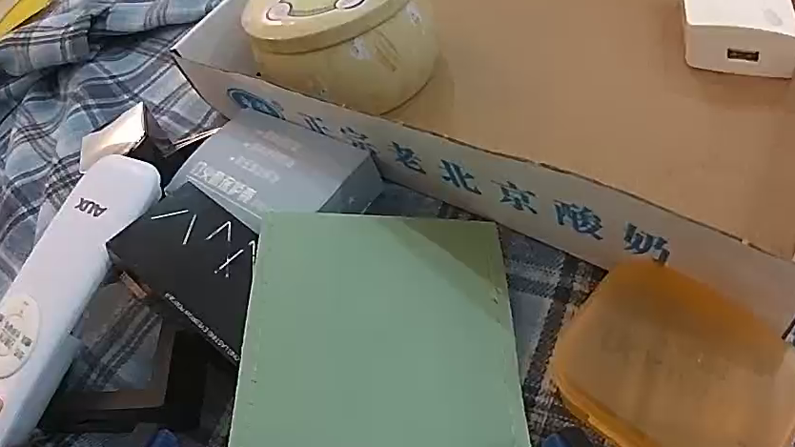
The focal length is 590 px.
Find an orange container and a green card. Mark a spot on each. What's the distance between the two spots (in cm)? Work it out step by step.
Orange container: pixel (666, 366), depth ≈ 11.8 cm
Green card: pixel (380, 435), depth ≈ 12.8 cm
Offset in the image plane ≈ 6.7 cm
Depth offset = 12.8 - 11.8 = 1.0 cm
Straight-line distance = √(offset in the image plane² + depth offset²) = √(6.7² + 1.0²) = 6.8 cm
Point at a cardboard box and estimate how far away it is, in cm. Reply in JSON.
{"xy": [565, 121], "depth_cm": 18.5}
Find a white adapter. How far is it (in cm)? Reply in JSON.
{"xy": [740, 13], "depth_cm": 15.9}
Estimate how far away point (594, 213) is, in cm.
13.3
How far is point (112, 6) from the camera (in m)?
0.331
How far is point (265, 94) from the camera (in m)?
0.195
